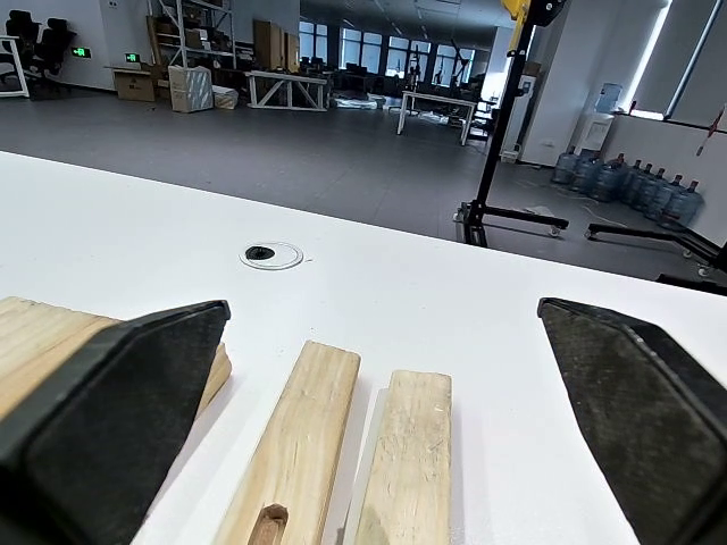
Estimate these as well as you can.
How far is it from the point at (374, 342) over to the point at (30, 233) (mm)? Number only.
352
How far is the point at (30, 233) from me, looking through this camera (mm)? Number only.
329
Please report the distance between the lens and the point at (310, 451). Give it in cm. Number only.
15.5
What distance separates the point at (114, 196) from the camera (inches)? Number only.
16.6
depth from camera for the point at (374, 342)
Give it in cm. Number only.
25.9
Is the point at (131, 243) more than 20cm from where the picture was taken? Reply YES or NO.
YES
